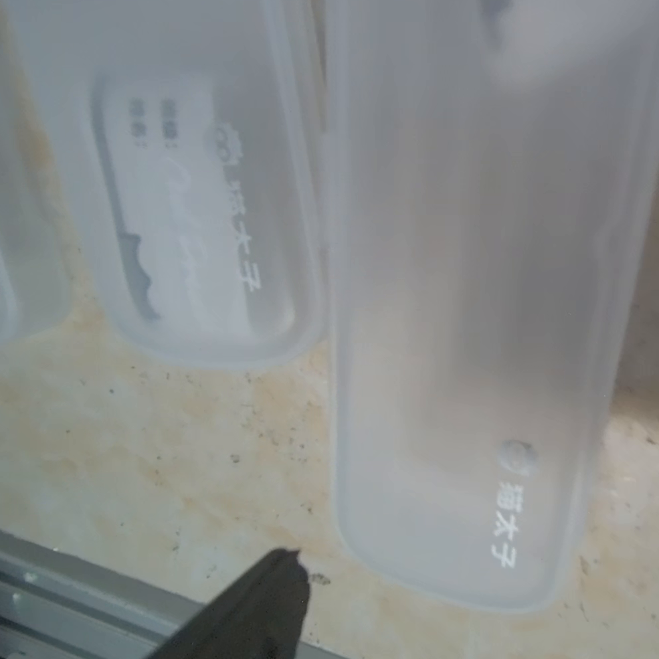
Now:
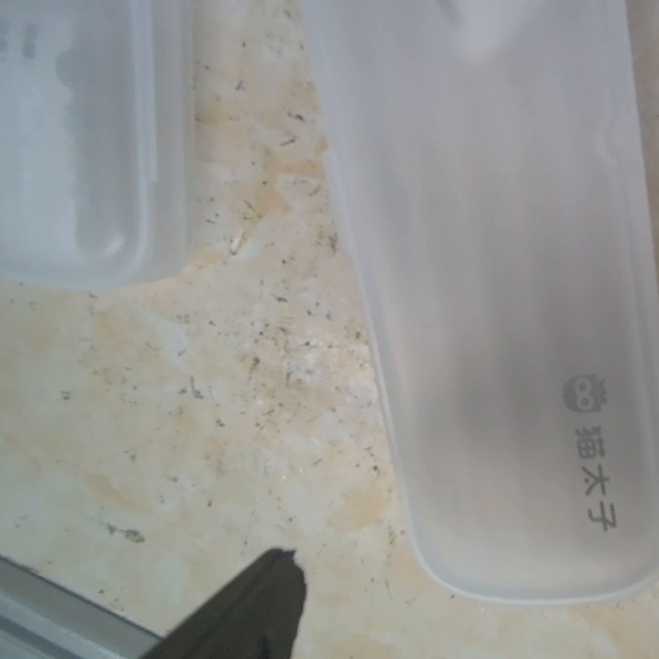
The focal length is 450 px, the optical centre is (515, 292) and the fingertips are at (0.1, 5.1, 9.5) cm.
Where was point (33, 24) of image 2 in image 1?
[170, 100]
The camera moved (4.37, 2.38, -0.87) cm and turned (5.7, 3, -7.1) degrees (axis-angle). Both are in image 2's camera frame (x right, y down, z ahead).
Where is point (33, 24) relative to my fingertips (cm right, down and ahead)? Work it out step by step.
In image 1: (170, 100)
Lens distortion: small
Without the rotation = (170, 100) rotated by (-5.7, -3, 7.1) degrees = (171, 102)
Disparity in x = 171 - 33 = 138 px
Pixels from centre = 171 - 515 = -344 px
Depth = (focal length * move right - pixels from centre * move ahead) / disparity = (450 * 4.37 - (-344) * (-0.87)) / 138 = (1966.5 - 299.28) / 138 = 1667.22 / 138 = 12.1 cm
Right of the camera ≈ -12.9 cm
Down from the camera ≈ -6.8 cm
From the fingertips = (right, down, depth) - fingertips = (-12.9, -6.8, 12.1) - (0.1, 5.1, 9.5) = (-13.0, -11.9, 2.6) cm
Would closing now pinch that exact spot? no
